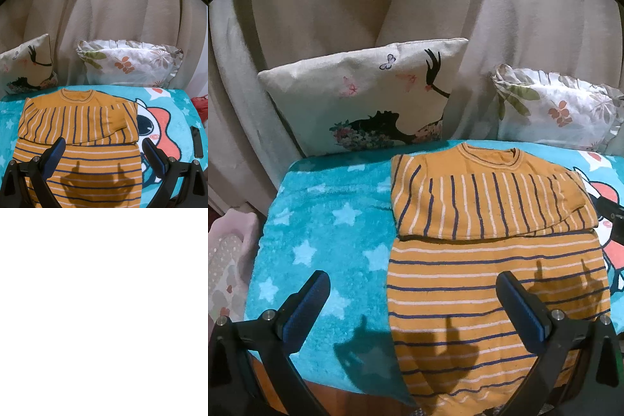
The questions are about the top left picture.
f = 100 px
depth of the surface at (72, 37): 29.8 cm
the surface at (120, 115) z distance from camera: 28.8 cm
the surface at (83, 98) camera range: 36.9 cm
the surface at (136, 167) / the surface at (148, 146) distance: 18.1 cm
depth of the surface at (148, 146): 8.9 cm
